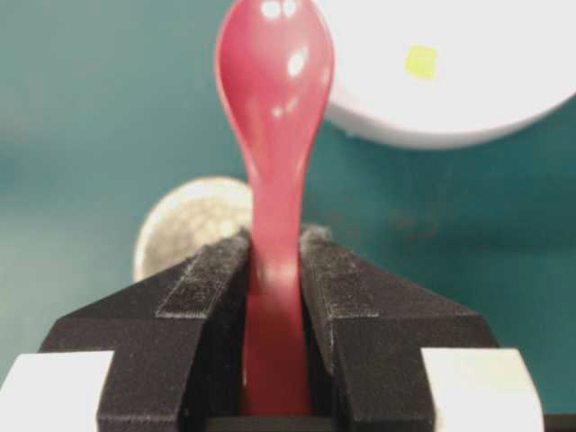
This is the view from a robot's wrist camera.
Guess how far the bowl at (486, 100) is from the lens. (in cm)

~27.0 centimeters

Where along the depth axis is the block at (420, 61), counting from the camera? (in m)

~0.275 meters

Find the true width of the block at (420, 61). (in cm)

~1.4 centimeters

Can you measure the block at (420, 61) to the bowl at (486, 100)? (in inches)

~1.4 inches

